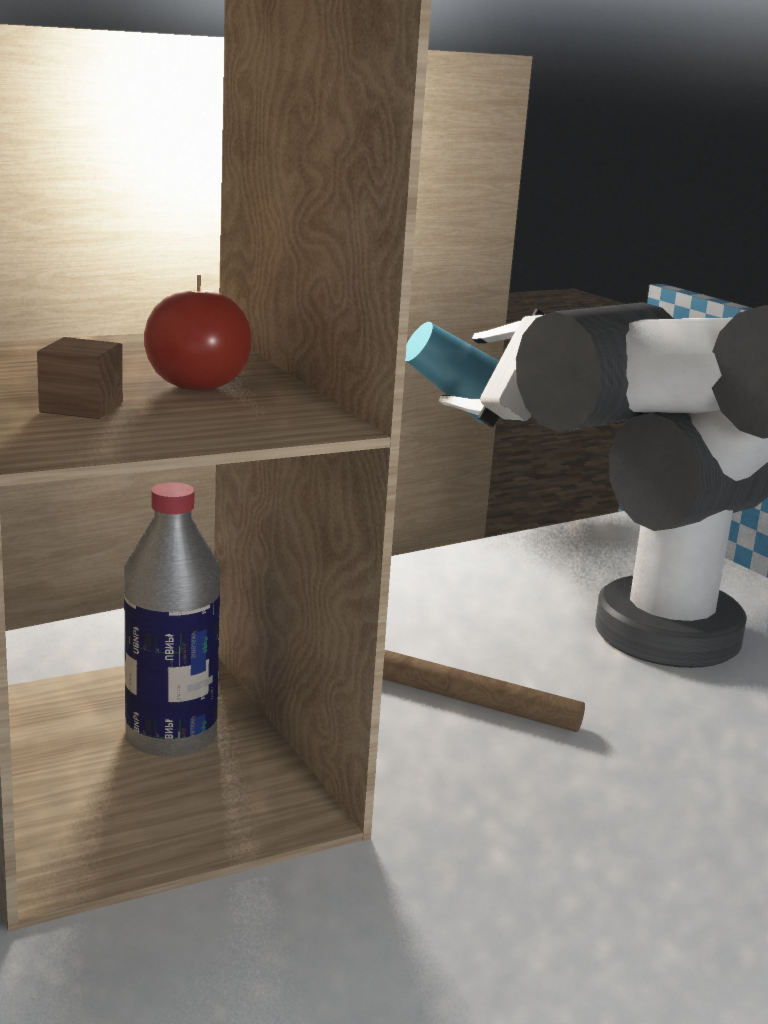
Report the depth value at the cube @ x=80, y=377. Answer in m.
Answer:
That's 0.756 m.
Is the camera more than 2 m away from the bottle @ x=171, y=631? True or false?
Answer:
false
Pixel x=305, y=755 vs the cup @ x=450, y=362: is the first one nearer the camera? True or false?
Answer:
true
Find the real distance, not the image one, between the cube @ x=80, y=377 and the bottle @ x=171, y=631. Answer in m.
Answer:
About 0.224 m.
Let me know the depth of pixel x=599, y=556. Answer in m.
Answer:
1.380 m, roughly.
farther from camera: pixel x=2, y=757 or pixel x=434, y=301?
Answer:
That would be pixel x=434, y=301.
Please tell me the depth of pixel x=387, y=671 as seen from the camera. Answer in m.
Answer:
1.070 m.
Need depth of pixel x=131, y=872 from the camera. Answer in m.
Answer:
Roughly 0.811 m.
